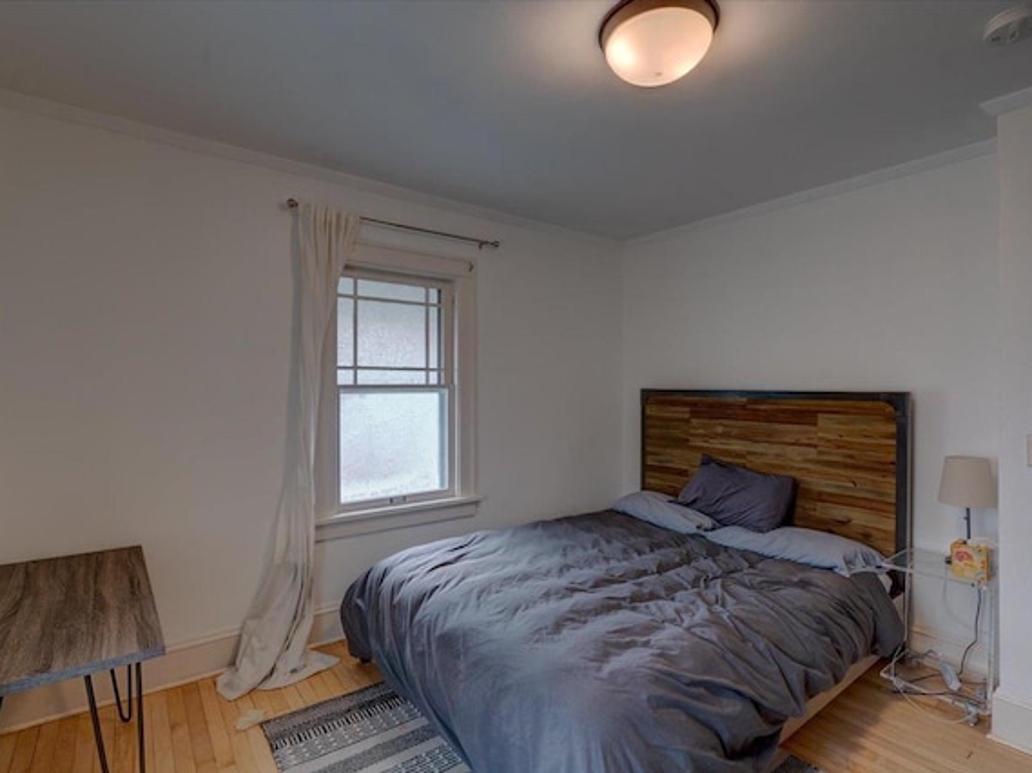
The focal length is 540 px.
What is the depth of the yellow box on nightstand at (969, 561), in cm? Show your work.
Edge pixels: (948, 561), (991, 561)
Physical size ~ 18.3 cm
Apparent size = 991 - 948 = 43 px
Depth = focal length * physical size / apparent size = 540 * 18.3 / 43 = 229.8 cm
